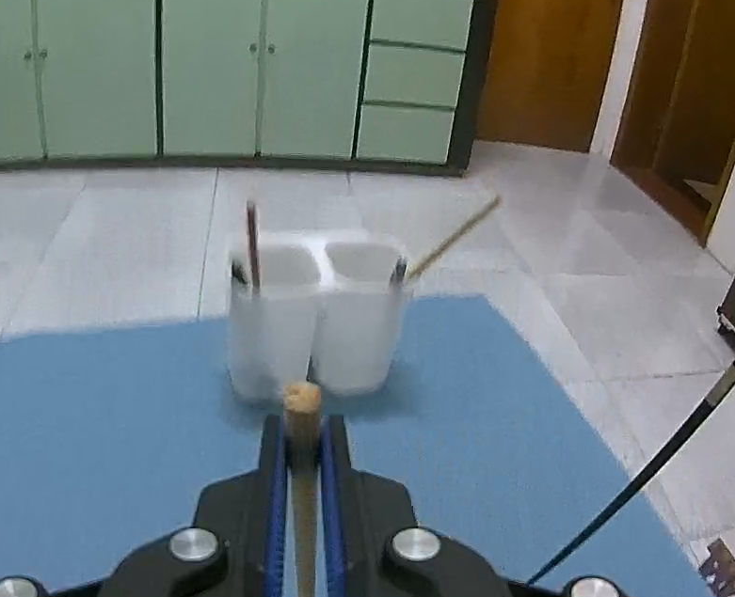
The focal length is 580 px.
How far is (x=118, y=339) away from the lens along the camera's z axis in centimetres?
51.6

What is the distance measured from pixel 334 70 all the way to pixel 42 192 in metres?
1.142

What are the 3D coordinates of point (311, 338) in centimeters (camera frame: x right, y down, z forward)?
(-4.5, 3.3, 46.6)

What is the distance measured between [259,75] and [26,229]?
963 millimetres

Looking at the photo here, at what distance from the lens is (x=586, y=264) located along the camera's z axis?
1.865m

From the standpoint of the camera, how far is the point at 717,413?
1.313 m

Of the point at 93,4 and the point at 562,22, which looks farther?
the point at 562,22

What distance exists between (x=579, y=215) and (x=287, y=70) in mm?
1256

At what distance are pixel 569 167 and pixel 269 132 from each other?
148.0 centimetres

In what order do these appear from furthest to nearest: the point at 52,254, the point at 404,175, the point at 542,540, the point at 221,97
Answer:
1. the point at 404,175
2. the point at 221,97
3. the point at 52,254
4. the point at 542,540

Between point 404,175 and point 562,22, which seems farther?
point 562,22

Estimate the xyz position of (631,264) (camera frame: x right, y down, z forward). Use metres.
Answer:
(0.945, -0.118, 1.914)

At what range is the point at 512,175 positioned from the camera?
2.436m

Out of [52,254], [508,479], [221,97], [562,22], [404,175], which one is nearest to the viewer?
[508,479]

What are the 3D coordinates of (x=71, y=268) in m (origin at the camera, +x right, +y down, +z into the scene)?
(-0.820, -0.084, 1.456)

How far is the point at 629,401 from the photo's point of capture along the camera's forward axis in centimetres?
131.9

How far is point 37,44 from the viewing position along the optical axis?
166.9 cm

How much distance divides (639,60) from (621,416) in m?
2.078

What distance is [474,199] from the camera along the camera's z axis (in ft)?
7.093

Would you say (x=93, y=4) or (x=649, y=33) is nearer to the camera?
(x=93, y=4)

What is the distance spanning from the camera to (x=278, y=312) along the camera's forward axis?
426mm

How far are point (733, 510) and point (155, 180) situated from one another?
2043 mm

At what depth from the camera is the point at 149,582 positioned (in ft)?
0.210
